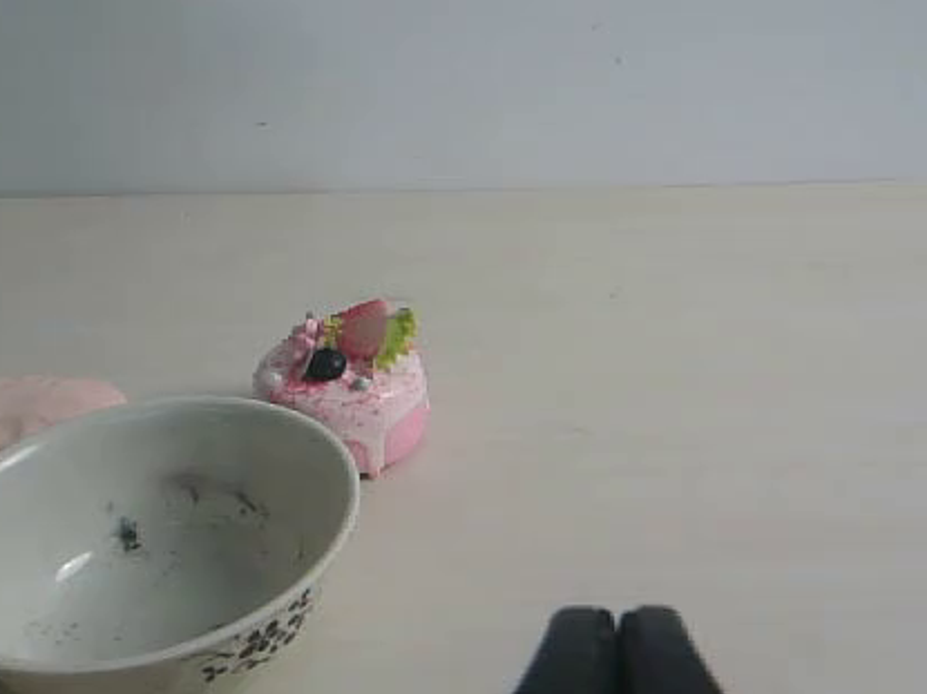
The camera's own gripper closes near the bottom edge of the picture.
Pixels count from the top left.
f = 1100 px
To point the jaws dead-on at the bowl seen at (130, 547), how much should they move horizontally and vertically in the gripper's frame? Shift 0.159 m to the left and 0.109 m down.
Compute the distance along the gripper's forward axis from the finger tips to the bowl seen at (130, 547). I'd say 0.232 m.
